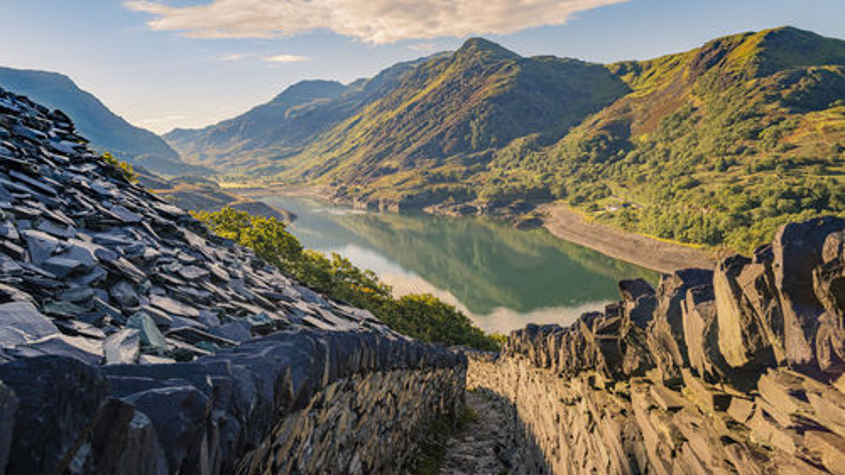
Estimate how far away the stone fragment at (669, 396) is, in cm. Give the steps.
Edge pixels: (652, 385), (679, 409)
Real size ≈ 36.4 cm
Size in the image = sqrt((679 - 652)^2 + (409 - 385)^2) = 36 px
Focal length ≈ 450 px
Distance = focal length * real size / size in the image = 450 * 36.4 / 36 = 455.0 cm
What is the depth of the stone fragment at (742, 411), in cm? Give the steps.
Edge pixels: (729, 405), (752, 413)
Real size ≈ 19.7 cm
Size in the image = sqrt((752 - 729)^2 + (413 - 405)^2) = 24 px
Distance = focal length * real size / size in the image = 450 * 19.7 / 24 = 369.4 cm
